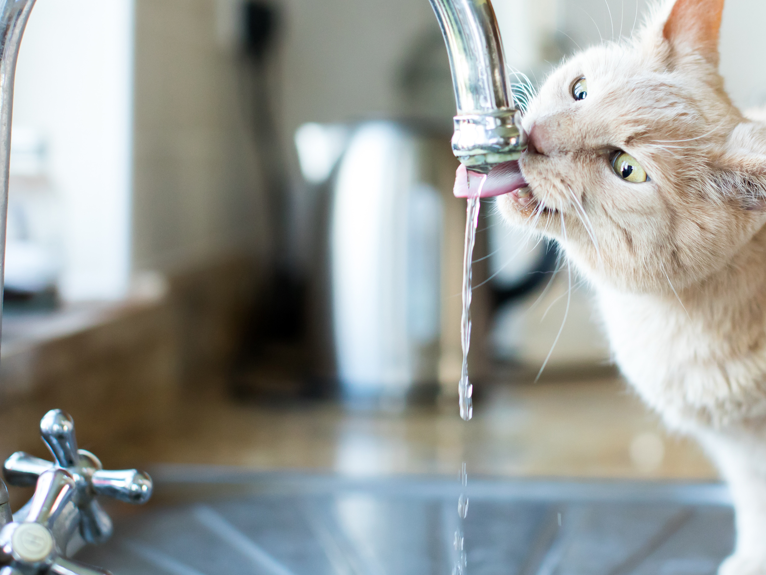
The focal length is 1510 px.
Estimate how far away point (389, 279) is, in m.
1.159
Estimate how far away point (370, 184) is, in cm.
116.1
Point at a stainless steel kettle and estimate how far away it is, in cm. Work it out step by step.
Location: (392, 268)
Endpoints: (386, 120), (394, 405)
Span in pixels = √((394 - 386)² + (405 - 120)²) = 285 px
Physical span ≈ 22.0 cm
Depth = focal length · physical span / span in pixels = 1510 · 22.0 / 285 = 116.6 cm
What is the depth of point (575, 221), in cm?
72.5
